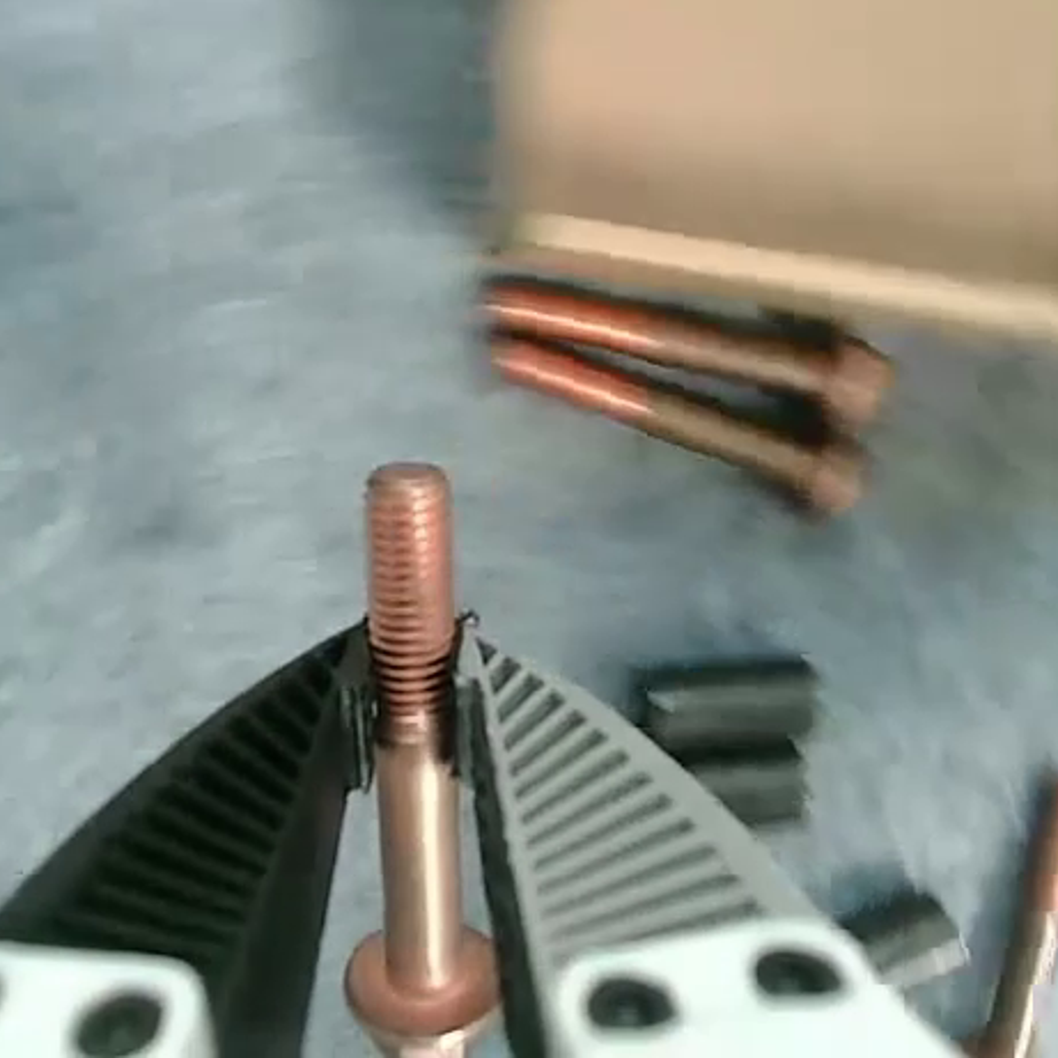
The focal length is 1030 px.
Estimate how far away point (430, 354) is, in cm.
20.6
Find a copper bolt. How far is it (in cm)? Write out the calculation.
Position in the image: (822, 473)
Endpoints: (502, 337), (861, 490)
Apparent size = √((861 − 502)² + (490 − 337)²) = 390 px
Actual size ≈ 7.6 cm
Depth = focal length × actual size / apparent size = 1030 × 7.6 / 390 = 20.1 cm
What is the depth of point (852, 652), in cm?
22.3
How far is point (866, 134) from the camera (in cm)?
20.4
